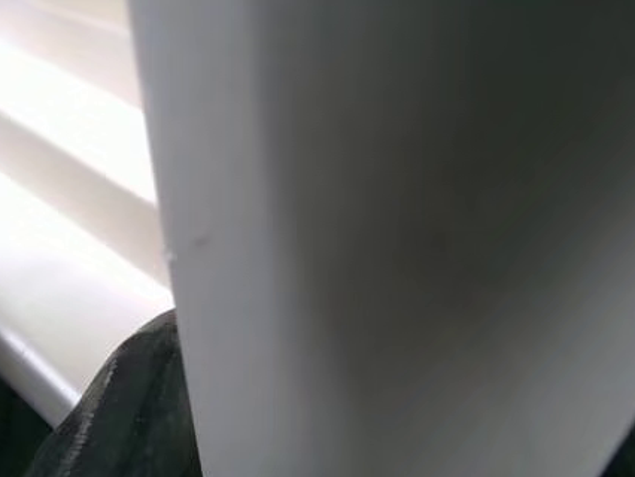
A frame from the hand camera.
The distance from the surface at (x=425, y=58) to the surface at (x=373, y=36) is 4 millimetres.
From the viewpoint of this photo, the surface at (x=215, y=427) is 59 millimetres away.
As the crow flies, the surface at (x=249, y=389) to the surface at (x=81, y=410) is 21 millimetres.
A straight line from the surface at (x=310, y=425) to the surface at (x=215, y=427) would be 11 millimetres long.
The surface at (x=373, y=36) appears at a camera distance of 44 millimetres.
